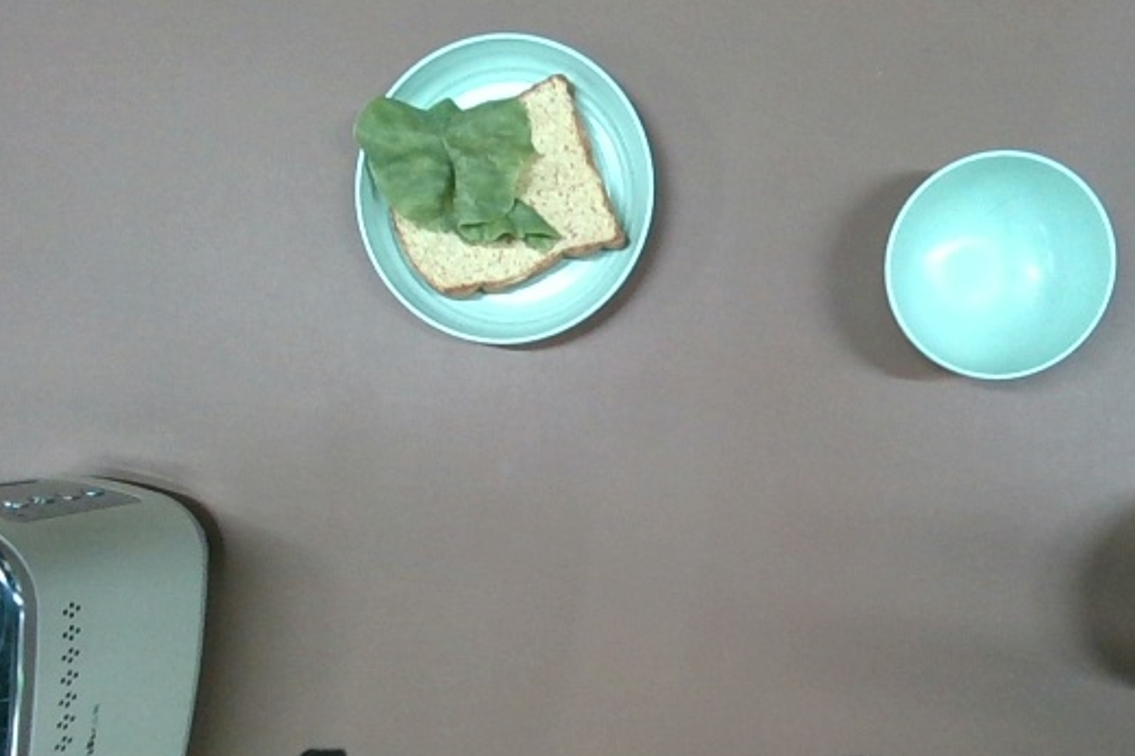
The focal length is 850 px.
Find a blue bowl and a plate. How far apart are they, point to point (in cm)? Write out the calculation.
Blue bowl: pixel (1001, 247), depth ≈ 54.4 cm
Plate: pixel (478, 70), depth ≈ 55.8 cm
Difference in the image plane ≈ 36.2 cm
Depth difference = 55.8 − 54.4 = 1.4 cm
Straight-line distance = √(difference in the image plane² + depth difference²) = √(36.2² + 1.4²) = 36.2 cm
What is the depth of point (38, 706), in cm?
45.9
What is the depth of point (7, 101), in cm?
59.4
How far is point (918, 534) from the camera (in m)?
0.572
